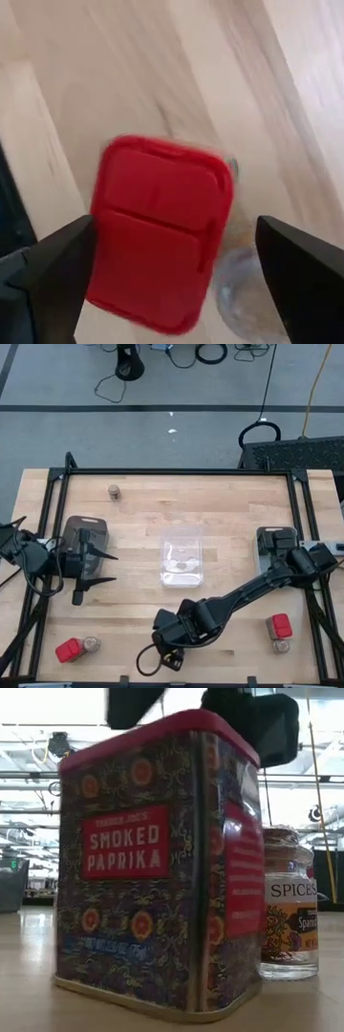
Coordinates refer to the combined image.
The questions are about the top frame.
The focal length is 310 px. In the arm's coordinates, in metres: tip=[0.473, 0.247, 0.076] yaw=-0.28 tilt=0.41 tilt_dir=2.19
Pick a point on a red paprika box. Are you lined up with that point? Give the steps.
Red paprika box: at (160, 229)
Where the gripper would land: (177, 224)
Error right in the image: about -0.004 m
Error up in the image: about 0.000 m
Image right, in the arm's axes = (cos(yaw), sin(yaw)) = (cos(-0.28), sin(-0.28)) = (0.961, -0.276)
Image up, in the arm's axes = (-sin(yaw), cos(yaw)) = (0.276, 0.961)
Move = error right * image right + error up * image up = -0.004 * (0.961, -0.276) + 0.000 * (0.276, 0.961) = (-0.004, 0.001) m
Target = tip + move = (0.473, 0.247) + (-0.004, 0.001) = (0.469, 0.248) m
Distance to move = sqrt((-0.004)^2 + 0.001^2) = 0.004 m
Lined up (within 0.02 m)? 0.004 < 0.02, so yes
